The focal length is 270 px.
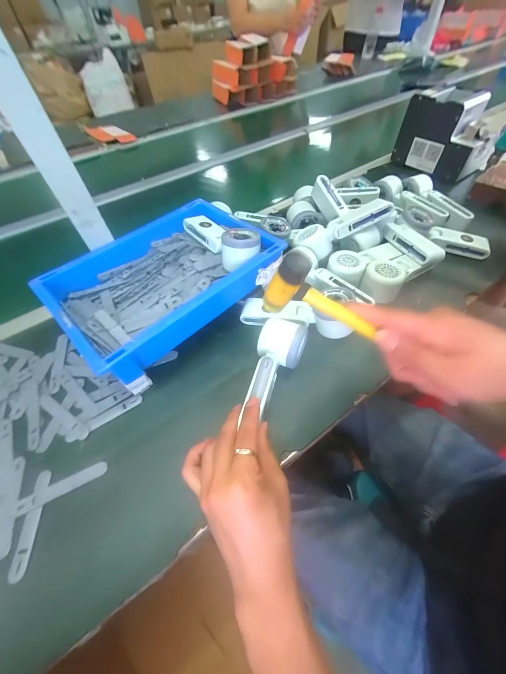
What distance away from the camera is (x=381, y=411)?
521 mm

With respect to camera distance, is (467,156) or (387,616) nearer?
(387,616)

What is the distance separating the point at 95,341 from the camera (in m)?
0.345

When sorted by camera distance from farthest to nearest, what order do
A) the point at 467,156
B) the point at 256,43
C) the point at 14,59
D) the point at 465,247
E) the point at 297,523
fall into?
the point at 256,43 > the point at 467,156 > the point at 465,247 > the point at 297,523 > the point at 14,59

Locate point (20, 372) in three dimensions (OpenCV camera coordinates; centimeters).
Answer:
(-32.3, 4.9, 37.9)

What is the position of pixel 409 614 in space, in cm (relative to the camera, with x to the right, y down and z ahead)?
(19.6, 34.7, 34.2)

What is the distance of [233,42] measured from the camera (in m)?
1.130

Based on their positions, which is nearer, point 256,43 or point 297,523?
point 297,523

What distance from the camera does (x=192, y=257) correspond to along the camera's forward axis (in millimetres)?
418

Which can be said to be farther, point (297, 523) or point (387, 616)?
point (297, 523)

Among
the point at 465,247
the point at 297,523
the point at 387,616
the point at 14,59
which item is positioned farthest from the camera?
the point at 465,247

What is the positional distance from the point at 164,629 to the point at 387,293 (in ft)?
2.485

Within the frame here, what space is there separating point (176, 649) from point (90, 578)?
466 millimetres

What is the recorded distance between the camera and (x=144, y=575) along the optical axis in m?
0.251

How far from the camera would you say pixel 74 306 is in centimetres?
40.4

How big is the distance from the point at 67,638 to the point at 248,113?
1.504 metres

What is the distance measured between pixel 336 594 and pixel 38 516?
39.4 cm

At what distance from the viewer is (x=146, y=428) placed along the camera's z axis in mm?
332

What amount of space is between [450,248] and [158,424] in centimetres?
56.4

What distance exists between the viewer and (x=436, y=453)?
46.2 centimetres

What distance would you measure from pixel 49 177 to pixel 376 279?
0.457 metres

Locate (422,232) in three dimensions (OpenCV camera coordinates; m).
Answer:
(0.305, -0.188, 0.490)

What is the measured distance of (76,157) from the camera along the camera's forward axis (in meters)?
0.870
